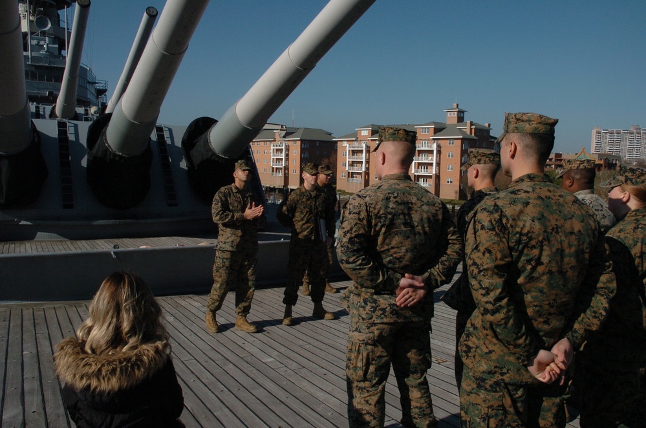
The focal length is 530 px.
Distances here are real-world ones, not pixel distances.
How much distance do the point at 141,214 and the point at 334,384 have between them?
202 inches

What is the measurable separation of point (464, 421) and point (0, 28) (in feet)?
16.9

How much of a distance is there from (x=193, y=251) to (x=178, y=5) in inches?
102

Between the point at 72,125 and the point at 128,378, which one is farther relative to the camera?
the point at 72,125

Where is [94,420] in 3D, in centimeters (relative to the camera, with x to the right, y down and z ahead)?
(-71, 64, 166)

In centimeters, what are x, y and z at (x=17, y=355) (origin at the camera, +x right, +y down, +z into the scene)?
(-224, 104, 390)

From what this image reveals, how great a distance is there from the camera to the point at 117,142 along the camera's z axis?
22.2 feet

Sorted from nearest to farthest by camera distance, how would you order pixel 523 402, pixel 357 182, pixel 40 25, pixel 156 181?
1. pixel 523 402
2. pixel 156 181
3. pixel 40 25
4. pixel 357 182

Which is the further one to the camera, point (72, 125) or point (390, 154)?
point (72, 125)

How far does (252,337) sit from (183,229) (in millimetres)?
3903

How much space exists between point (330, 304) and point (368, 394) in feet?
11.2

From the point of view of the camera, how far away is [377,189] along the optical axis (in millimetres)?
2477

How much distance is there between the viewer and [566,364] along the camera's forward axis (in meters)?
1.97

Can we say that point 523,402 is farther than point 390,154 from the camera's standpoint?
No

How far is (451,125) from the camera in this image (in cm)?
5225

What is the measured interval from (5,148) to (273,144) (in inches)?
2303

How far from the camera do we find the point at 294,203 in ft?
17.3

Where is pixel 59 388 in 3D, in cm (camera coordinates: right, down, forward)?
(-167, 110, 338)

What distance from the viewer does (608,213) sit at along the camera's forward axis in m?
3.81

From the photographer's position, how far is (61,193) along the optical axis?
7.48 m

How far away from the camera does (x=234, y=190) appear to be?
489 centimetres

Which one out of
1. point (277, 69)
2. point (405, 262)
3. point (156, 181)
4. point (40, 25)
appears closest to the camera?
point (405, 262)

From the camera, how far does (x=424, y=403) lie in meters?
2.51
